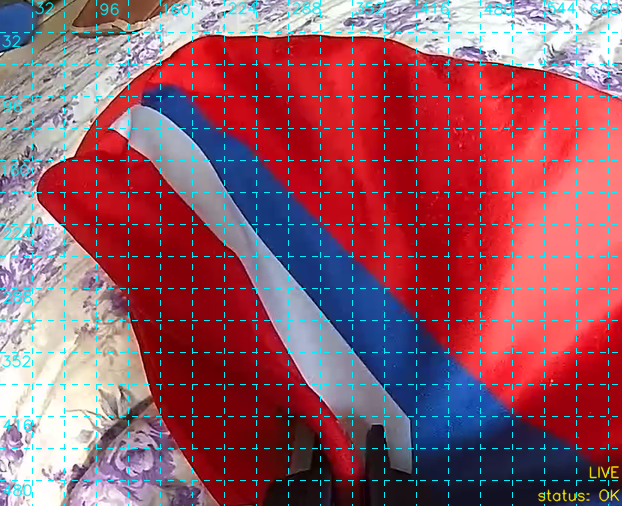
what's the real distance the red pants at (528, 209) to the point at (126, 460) Roughly 14.7 cm.
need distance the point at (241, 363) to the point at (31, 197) Roughly 27.1 cm.
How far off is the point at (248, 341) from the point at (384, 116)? Roughly 8.6 cm.
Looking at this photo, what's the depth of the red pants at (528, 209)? Roughly 11.8 cm.
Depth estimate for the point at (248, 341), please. Roughly 12.1 cm.
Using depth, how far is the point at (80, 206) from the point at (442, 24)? Roughly 22.8 cm.
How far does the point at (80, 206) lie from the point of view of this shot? Roughly 14.0 cm.
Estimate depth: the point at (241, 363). Roughly 11.9 cm.
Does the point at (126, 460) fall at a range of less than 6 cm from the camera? No.
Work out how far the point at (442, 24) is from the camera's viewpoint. Roughly 24.8 cm.
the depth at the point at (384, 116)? Roughly 14.8 cm.
